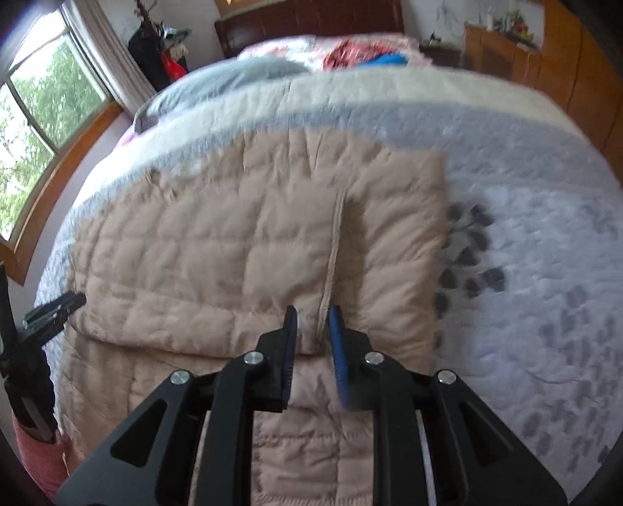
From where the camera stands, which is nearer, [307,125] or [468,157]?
[468,157]

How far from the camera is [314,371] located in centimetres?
13.1

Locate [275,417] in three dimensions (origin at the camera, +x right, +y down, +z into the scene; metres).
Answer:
(-0.023, 0.099, 0.121)

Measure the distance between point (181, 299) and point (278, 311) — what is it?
82 mm

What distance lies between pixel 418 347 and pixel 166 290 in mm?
193

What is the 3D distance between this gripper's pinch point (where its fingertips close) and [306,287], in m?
0.03

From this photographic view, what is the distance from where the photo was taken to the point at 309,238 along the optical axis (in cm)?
16.4

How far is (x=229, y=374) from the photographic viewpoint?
6.8 centimetres

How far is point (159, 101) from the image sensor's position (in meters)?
0.67

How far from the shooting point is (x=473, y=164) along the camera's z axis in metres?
0.20

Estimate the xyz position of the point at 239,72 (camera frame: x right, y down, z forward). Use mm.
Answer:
(-244, -610, 601)

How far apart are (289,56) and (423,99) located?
1.80 m

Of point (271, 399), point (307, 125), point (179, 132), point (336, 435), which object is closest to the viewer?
point (271, 399)

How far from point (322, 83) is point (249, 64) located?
0.50 metres

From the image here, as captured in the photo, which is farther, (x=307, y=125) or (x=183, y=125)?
(x=183, y=125)

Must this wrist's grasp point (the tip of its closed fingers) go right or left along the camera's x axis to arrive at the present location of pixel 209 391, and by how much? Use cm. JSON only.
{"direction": "left", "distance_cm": 3.6}

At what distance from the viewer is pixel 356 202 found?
0.17 m

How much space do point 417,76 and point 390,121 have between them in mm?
196

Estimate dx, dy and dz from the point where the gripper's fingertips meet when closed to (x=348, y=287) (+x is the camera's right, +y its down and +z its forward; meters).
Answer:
(0.022, -0.016, 0.023)

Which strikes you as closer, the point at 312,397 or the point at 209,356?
the point at 312,397

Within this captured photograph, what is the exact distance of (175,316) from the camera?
0.16 m

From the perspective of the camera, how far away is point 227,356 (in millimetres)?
145

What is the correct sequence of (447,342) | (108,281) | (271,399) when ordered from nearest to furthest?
(271,399) → (447,342) → (108,281)

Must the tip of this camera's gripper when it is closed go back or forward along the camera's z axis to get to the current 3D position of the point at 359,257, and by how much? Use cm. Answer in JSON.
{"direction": "forward", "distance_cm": 3.0}

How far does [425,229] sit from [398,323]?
0.220 feet

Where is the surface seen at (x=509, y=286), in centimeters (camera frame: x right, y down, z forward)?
(15.4, 2.4, 13.9)

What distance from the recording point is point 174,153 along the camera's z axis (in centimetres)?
34.0
